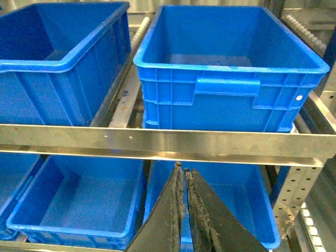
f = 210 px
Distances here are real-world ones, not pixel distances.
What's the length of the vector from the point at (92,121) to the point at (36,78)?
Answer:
0.14 metres
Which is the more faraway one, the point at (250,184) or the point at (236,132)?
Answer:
the point at (250,184)
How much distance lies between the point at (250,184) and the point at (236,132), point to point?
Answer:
0.54 metres
